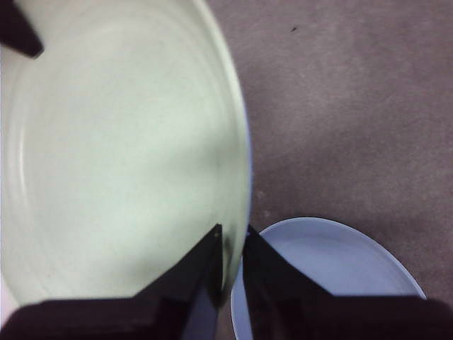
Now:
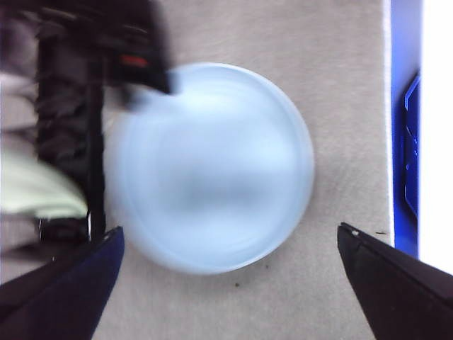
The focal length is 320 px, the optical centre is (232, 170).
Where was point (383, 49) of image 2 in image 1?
out of view
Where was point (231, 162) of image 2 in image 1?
[343, 284]
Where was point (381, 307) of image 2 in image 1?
on the gripper
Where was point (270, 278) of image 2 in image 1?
out of view
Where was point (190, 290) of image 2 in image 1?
out of view
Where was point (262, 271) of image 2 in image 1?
out of view
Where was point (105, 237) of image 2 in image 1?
on the gripper
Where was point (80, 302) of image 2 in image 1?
on the gripper
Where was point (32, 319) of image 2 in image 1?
on the gripper
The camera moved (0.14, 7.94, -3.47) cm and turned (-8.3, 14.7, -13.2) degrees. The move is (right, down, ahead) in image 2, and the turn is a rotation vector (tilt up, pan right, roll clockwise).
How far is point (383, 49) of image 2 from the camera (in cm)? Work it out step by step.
Same point in image 1: out of view, so can't triangulate
Depth ≈ 29.6 cm
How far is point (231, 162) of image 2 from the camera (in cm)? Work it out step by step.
Same point in image 1: (343, 284)
Lens distortion: small
With the camera's turn undone = (343, 284) rotated by (8.3, -14.7, 13.2) degrees = (234, 242)
Parallax in y = 242 − 162 = 80 px
Pixels from centre = 242 − 170 = 72 px
Depth = (focal length × move down − pixels from centre × move ahead) ÷ parallax = (320 × 7.94 − 72 × (-3.47)) ÷ 80 = (2540.8 − (-249.84)) ÷ 80 = 2790.64 ÷ 80 = 34.9 cm
